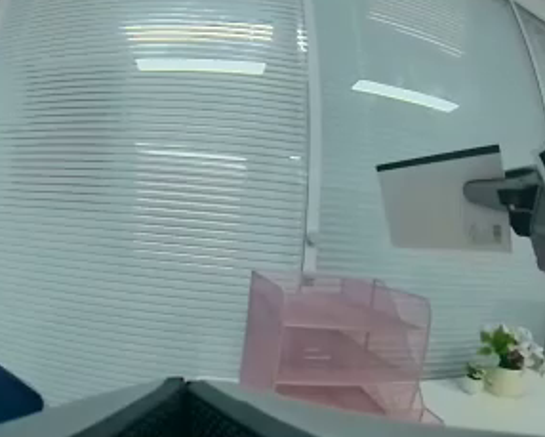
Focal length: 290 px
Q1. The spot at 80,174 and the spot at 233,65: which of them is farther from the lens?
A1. the spot at 233,65

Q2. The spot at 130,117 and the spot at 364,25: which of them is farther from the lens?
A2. the spot at 364,25

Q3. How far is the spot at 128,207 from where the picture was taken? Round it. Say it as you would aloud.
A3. sixty-eight centimetres

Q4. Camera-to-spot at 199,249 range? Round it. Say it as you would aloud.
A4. seventy centimetres

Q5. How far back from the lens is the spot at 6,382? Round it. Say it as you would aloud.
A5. forty-three centimetres

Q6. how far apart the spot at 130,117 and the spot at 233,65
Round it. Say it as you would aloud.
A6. thirty-three centimetres

